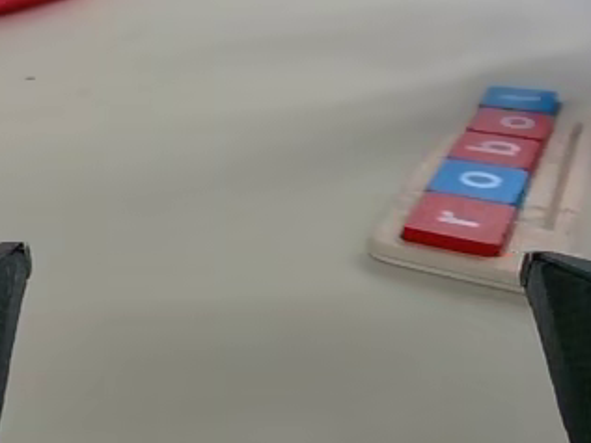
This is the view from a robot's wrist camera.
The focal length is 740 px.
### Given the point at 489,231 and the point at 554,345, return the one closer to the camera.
The point at 554,345.

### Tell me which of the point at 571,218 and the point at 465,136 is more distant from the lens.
The point at 465,136.

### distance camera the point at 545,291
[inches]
3.9 inches.

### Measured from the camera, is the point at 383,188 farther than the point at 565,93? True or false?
False.

